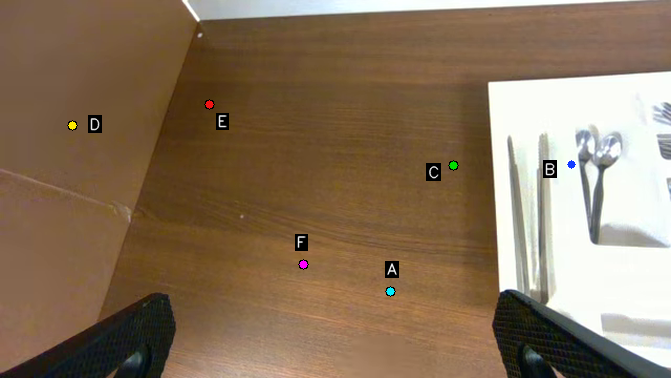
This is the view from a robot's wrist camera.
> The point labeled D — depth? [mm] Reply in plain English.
It's 482 millimeters away.
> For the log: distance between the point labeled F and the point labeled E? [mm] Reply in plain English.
Close to 357 millimeters.
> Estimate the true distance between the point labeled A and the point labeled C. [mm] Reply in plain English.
The distance is about 200 millimeters.
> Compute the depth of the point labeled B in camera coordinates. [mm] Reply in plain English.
I'd say 411 millimeters.
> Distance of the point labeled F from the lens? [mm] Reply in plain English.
Maybe 497 millimeters.
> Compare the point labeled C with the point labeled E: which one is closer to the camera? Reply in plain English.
Pretty sure it's the point labeled C.
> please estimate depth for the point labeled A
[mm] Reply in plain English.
Estimated at 457 millimeters.
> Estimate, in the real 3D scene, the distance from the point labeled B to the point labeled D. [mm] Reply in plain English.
Around 670 millimeters.
